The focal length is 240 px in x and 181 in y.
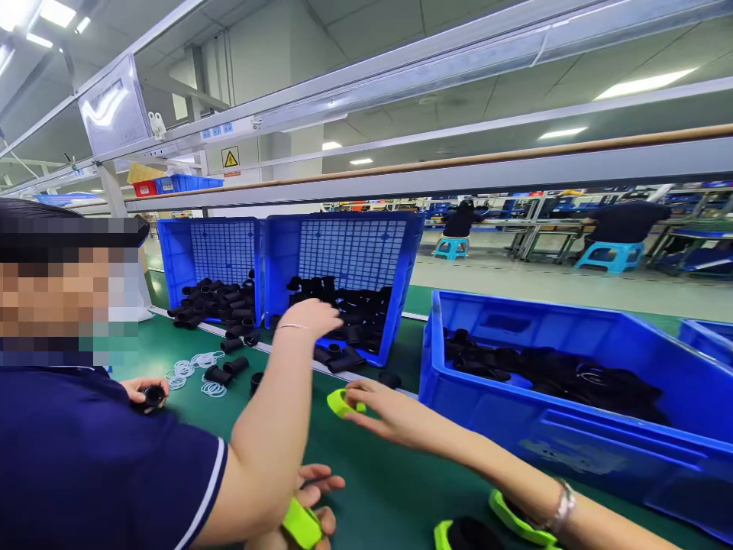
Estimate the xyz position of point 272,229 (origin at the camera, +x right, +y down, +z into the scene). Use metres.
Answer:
(-0.244, -0.173, 0.647)

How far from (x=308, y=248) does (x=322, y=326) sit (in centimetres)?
48.0

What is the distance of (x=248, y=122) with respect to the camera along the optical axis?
0.571 meters

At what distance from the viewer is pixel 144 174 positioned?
1.839 ft

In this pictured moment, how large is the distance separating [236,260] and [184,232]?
0.242 metres

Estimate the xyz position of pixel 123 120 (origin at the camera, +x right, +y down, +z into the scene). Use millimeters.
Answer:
(-561, -527, 411)

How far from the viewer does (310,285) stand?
30.92 inches

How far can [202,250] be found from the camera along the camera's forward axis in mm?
779

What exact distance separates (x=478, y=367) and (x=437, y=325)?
0.627 feet

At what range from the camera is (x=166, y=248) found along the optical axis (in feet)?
2.044

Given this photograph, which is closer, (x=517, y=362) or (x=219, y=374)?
(x=219, y=374)

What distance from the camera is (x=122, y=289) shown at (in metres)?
0.554

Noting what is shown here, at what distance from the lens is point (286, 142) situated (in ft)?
6.015

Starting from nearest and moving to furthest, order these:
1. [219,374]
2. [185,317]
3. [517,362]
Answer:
[219,374] < [185,317] < [517,362]

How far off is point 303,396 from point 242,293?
0.574 m

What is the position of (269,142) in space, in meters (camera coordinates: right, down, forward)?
(-0.708, -1.430, 1.825)

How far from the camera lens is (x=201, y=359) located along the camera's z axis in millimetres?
518

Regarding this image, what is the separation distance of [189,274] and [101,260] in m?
0.617

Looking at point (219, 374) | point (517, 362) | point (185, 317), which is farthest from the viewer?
point (517, 362)

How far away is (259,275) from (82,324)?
49.2 centimetres

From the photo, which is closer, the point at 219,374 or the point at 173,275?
the point at 219,374

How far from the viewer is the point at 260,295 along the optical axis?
0.693 meters
